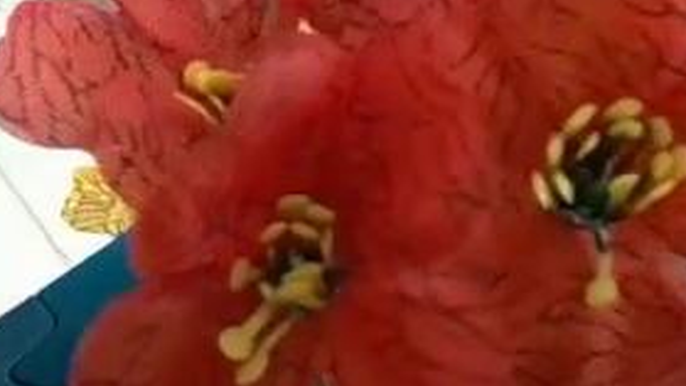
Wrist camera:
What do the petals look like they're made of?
They look like thin, soft fabric, as on artificial flowers.
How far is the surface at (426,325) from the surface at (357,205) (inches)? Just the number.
0.4
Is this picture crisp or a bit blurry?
A bit blurry
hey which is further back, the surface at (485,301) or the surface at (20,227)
surface at (20,227)
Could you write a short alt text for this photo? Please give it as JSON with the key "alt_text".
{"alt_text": "Close-up of red flowers with dark veins and yellow stamens"}
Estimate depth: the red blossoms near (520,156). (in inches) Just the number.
2.6
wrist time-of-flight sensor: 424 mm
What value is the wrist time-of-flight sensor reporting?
The wrist time-of-flight sensor is reporting 424 mm.
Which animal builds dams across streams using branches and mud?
The beaver
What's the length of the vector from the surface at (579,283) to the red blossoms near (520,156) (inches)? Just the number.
0.4
